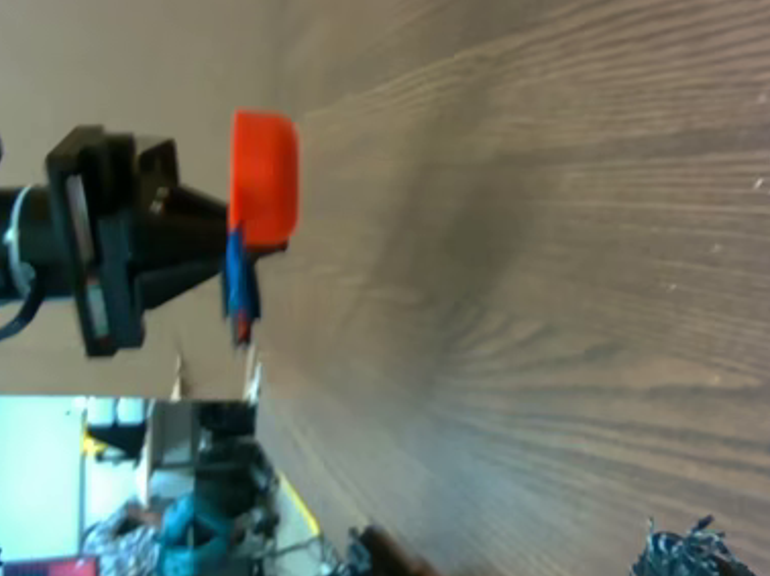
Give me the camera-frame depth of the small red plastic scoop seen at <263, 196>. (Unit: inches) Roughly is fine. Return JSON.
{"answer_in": 12}
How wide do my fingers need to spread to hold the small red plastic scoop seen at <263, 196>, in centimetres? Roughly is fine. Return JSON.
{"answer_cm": 3}
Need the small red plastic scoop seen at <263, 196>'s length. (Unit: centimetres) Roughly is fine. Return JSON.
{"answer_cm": 6}
